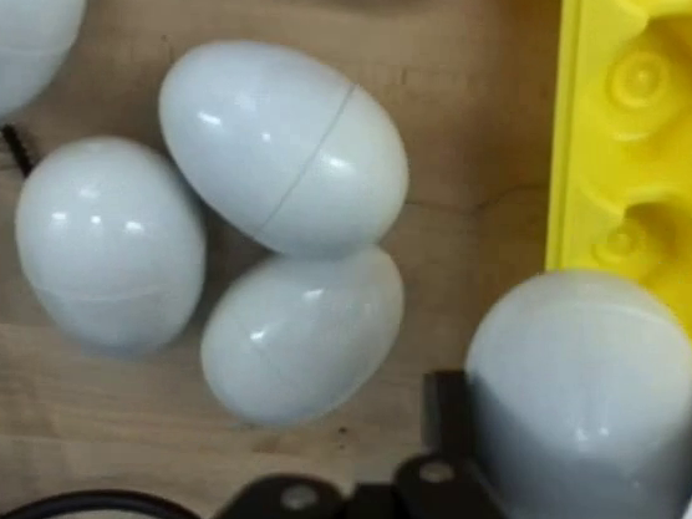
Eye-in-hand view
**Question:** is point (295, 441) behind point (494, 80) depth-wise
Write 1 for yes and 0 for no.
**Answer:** 1

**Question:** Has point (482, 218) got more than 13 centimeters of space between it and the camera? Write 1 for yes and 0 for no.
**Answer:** 1

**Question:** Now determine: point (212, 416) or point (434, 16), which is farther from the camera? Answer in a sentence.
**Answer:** When point (212, 416) and point (434, 16) are compared by camera distance, the farther is point (212, 416).

